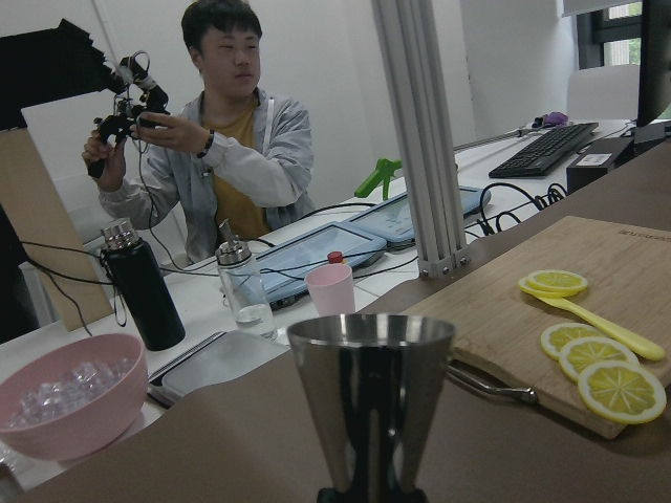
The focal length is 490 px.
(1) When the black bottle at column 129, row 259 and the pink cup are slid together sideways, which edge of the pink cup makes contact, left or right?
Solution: Left.
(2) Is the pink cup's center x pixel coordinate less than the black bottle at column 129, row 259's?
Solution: No.
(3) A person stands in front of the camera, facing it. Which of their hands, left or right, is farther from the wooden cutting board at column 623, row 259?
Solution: Right.
